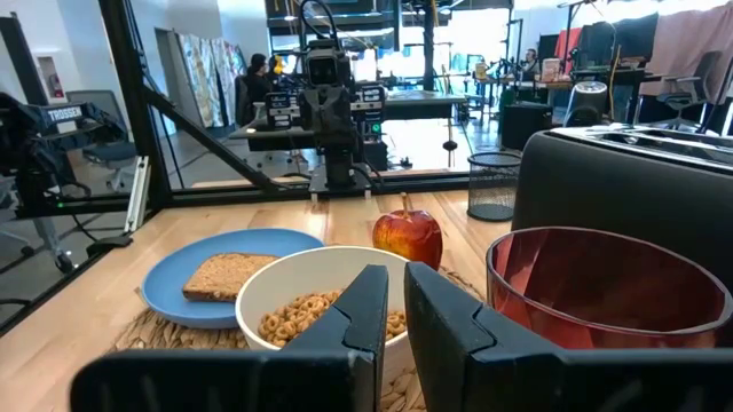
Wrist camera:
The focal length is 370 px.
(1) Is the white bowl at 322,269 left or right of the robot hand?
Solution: To line up with the white bowl at 322,269, the gripper must shift left.
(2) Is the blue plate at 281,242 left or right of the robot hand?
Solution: To line up with the blue plate at 281,242, the gripper must shift left.
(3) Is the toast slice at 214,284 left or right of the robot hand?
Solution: To line up with the toast slice at 214,284, the gripper must shift left.
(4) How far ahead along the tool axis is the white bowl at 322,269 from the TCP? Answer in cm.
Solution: Moving straight along its axis, the tool tip reaches the level of the white bowl at 322,269 after 21 cm.
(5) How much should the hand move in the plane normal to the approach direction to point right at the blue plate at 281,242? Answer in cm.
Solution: To line the gripper up with the blue plate at 281,242 in its own frame, it should move 12 cm to the left and 16 cm down.
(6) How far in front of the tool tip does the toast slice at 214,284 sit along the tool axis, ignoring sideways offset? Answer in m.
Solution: Measured along the approach axis, the fingertips are short of the toast slice at 214,284 by 0.25 m.
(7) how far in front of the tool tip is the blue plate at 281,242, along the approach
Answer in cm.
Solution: The gripper's remaining advance to be level with the blue plate at 281,242 is 34 cm.
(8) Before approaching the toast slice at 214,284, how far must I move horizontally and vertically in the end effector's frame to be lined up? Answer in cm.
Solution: The in-plane displacement from the gripper axis to the toast slice at 214,284 amounts to 17 cm to the left and 16 cm down.
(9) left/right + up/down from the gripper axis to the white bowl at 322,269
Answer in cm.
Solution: The sideways and vertical offset from the gripper's axis to the white bowl at 322,269 is 5 cm to the left and 12 cm down.
